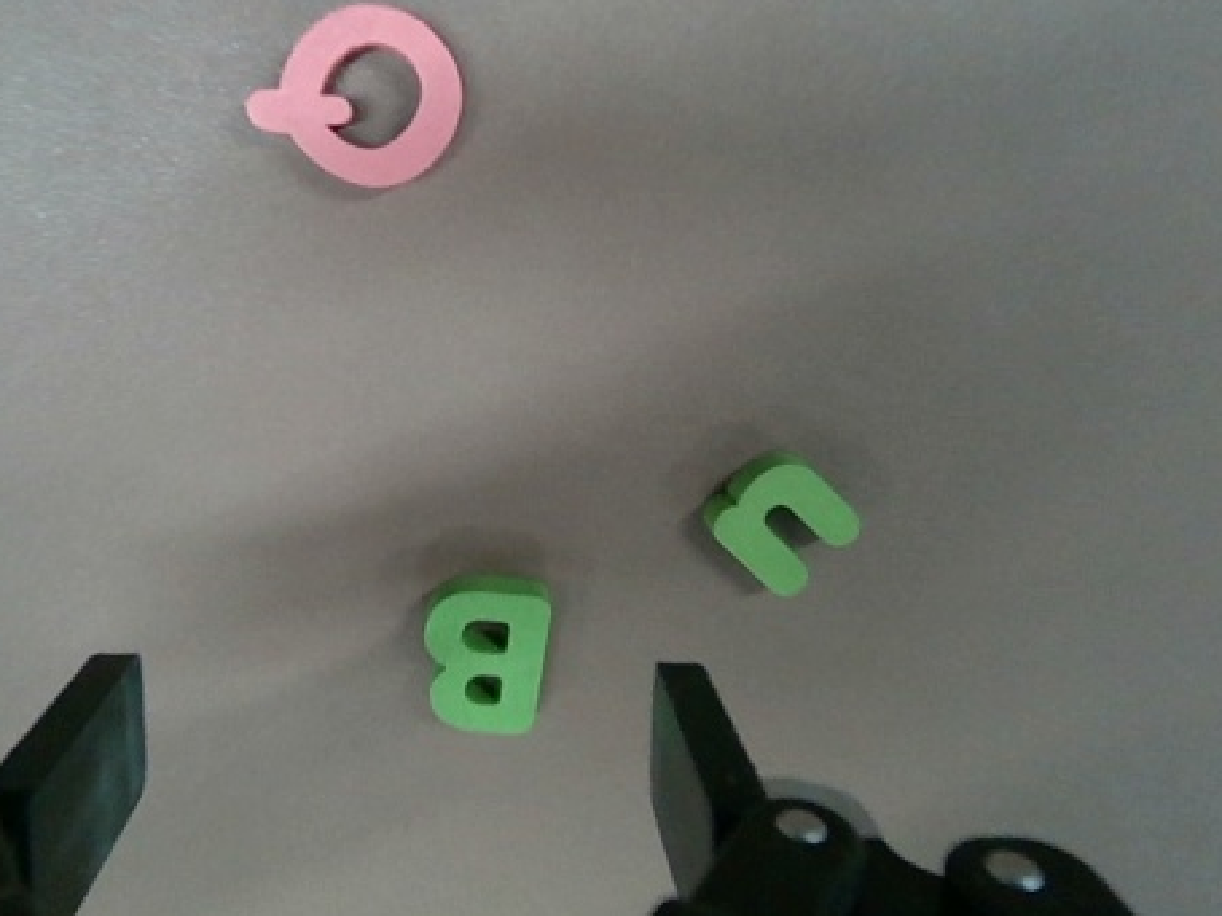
**Question:** Quick check: width of the small green foam letter seen at (487, 629) (millimeters)?
**Answer:** Around 23 mm.

**Question:** In the real world, how long is the small green foam letter seen at (487, 629) (millimeters)?
**Answer:** Around 33 mm.

**Question:** What depth would a depth sensor at the camera report for the small green foam letter seen at (487, 629) (millimeters)?
**Answer:** Around 218 mm.

